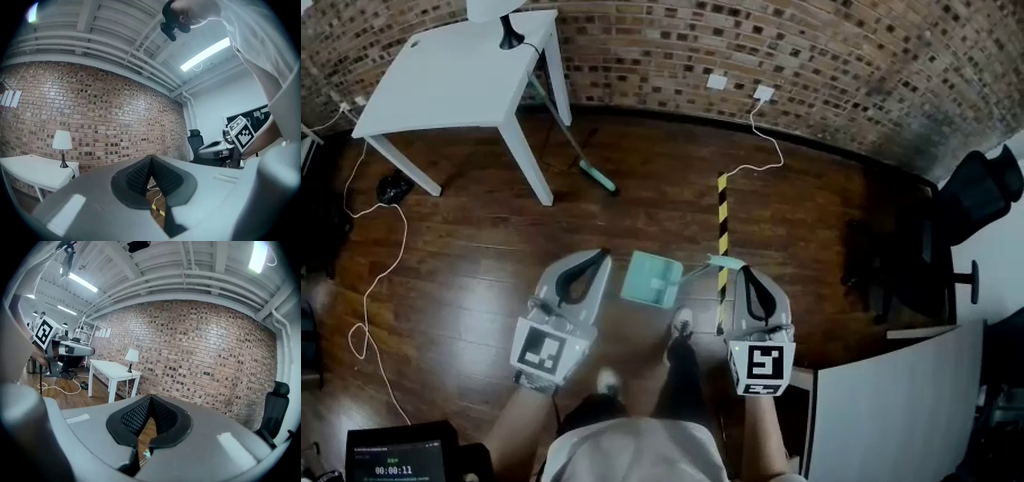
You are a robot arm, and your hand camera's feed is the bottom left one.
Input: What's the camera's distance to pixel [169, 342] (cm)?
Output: Around 114 cm
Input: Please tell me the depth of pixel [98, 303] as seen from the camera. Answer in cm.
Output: Around 191 cm
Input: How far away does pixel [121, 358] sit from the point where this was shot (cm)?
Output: Around 152 cm
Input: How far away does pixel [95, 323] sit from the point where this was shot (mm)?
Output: Around 2310 mm
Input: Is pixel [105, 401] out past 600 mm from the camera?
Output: Yep
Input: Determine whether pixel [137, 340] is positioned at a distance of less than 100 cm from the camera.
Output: Nope
